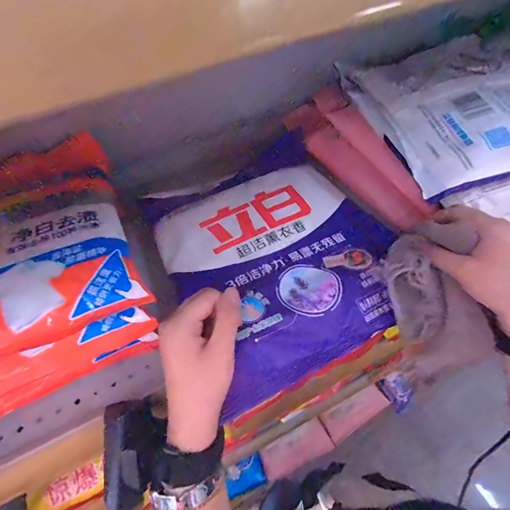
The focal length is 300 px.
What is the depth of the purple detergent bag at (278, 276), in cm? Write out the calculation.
Endpoints: (179, 301), (370, 212)
True span ≈ 24.7 cm
Span in pixels = √((370 - 179)² + (301 - 212)²) = 211 px
Distance = focal length × true span / span in pixels = 300 × 24.7 / 211 = 35.1 cm
